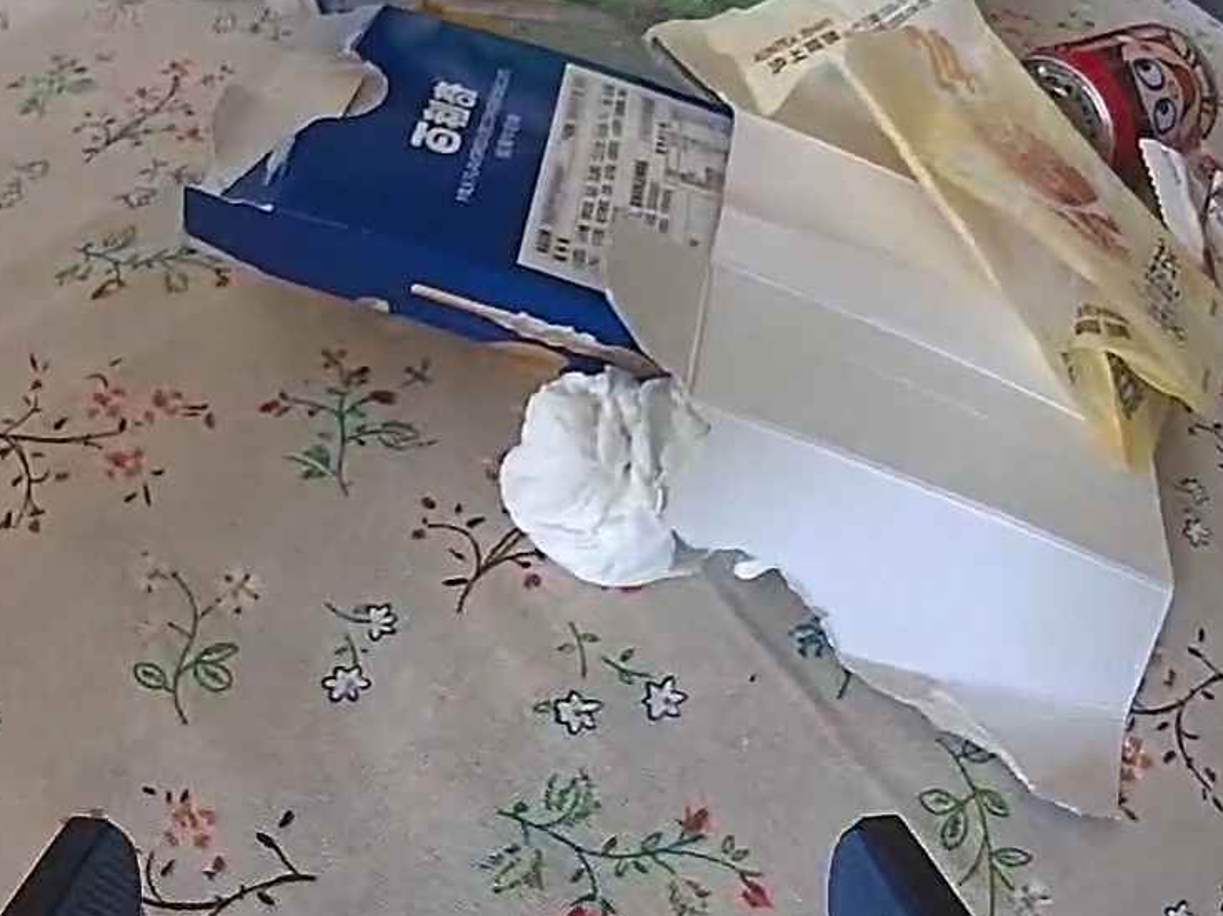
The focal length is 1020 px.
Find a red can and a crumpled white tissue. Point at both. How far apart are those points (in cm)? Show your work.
Red can: pixel (1122, 90), depth ≈ 25.3 cm
Crumpled white tissue: pixel (602, 478), depth ≈ 20.0 cm
Offset in the image plane ≈ 22.0 cm
Depth offset = 25.3 - 20.0 = 5.3 cm
Straight-line distance = √(offset in the image plane² + depth offset²) = √(22.0² + 5.3²) = 22.6 cm
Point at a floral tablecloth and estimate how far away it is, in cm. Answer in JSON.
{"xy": [224, 695], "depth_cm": 20.4}
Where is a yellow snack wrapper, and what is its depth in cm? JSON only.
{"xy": [988, 147], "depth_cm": 21.6}
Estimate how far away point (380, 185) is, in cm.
19.9
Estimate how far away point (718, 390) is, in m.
0.195
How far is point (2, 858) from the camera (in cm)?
18.4
